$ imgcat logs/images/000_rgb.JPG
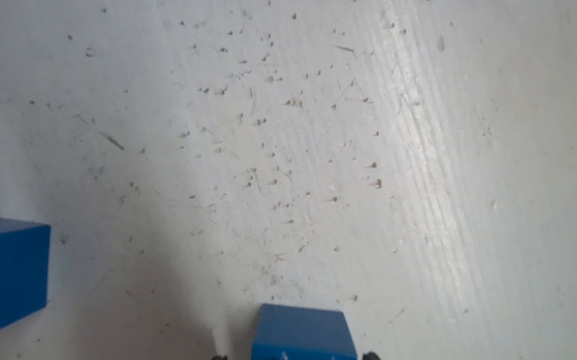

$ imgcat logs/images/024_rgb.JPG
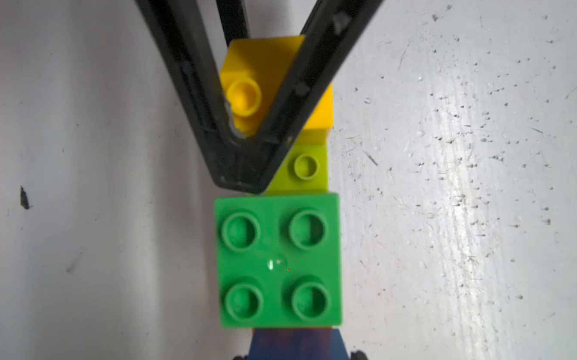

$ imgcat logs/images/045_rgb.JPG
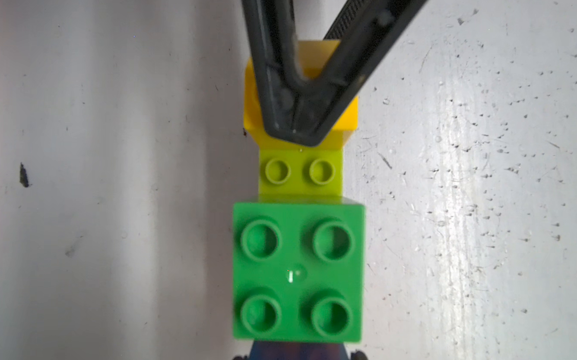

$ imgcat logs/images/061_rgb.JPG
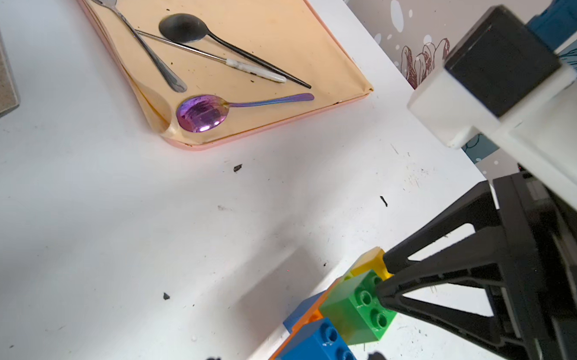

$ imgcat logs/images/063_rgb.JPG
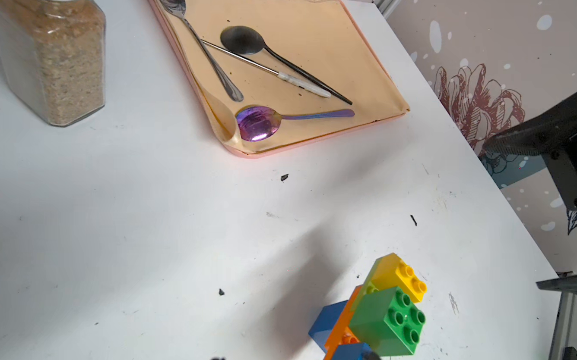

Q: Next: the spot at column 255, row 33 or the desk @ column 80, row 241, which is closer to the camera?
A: the desk @ column 80, row 241
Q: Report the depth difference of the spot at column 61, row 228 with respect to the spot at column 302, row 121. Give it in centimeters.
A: -17.4 cm
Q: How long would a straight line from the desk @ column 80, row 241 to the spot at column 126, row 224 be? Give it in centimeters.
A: 3.1 cm
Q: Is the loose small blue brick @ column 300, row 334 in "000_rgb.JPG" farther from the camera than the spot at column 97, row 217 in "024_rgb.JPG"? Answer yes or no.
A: no
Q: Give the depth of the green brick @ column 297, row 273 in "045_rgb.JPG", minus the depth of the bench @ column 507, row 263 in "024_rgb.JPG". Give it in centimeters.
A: -8.2 cm
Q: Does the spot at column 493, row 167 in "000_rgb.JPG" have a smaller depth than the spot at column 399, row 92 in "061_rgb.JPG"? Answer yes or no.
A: yes
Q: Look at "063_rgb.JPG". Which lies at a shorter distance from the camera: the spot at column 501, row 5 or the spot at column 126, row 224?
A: the spot at column 126, row 224
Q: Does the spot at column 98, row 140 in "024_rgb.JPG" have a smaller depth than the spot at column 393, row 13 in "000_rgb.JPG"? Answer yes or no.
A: no
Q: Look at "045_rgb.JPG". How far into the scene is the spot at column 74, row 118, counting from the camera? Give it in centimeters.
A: 17.7 cm
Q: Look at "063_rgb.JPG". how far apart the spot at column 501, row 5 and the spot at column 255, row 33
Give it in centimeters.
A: 54.2 cm
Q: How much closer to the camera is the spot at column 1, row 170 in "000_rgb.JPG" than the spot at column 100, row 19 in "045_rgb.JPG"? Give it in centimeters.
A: 6.6 cm
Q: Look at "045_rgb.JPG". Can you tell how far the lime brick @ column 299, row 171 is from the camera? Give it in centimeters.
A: 9.5 cm
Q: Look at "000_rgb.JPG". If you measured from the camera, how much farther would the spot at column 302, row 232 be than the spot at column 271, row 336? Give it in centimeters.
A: 2.4 cm
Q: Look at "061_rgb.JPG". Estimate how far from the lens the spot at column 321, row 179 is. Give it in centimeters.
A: 36.7 cm
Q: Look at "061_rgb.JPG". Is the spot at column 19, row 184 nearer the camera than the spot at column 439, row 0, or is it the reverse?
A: the spot at column 19, row 184
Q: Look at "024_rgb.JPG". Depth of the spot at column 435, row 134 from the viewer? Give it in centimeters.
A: 16.9 cm
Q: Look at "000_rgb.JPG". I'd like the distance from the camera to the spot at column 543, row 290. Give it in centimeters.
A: 10.7 cm
